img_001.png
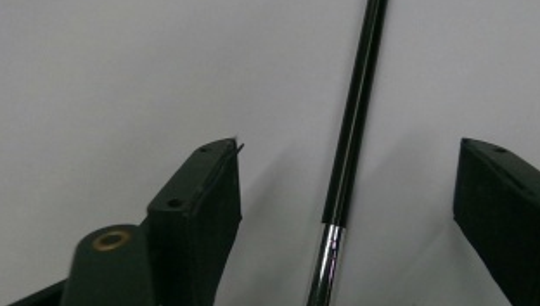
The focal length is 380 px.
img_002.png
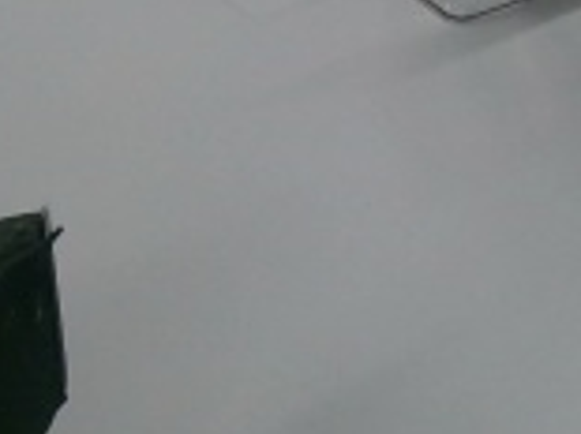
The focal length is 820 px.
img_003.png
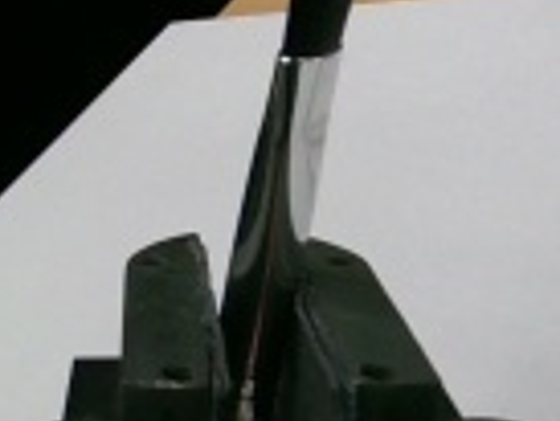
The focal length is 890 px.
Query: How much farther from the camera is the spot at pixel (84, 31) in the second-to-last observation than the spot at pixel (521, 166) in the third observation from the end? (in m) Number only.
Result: 0.247
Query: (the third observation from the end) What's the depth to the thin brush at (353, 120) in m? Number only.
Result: 0.117
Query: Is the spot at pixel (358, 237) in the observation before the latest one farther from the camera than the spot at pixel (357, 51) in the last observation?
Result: nope
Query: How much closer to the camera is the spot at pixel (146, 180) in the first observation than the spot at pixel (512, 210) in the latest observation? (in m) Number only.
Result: 0.213
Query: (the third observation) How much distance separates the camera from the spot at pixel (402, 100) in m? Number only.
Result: 0.433
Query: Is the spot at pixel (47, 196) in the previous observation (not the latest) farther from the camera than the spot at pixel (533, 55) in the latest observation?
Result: nope
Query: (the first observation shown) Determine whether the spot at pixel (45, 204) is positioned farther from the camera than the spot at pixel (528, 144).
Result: yep
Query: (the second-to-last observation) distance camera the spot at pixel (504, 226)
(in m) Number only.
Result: 0.256
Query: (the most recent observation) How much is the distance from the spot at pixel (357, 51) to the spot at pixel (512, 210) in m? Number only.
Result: 0.177
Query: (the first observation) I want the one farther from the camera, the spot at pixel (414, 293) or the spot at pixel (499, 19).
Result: spot at pixel (499, 19)
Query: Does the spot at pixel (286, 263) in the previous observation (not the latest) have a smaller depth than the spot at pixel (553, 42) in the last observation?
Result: yep
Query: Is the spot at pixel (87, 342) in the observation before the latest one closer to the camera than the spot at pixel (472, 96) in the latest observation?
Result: yep
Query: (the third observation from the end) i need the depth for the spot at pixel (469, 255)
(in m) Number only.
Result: 0.103
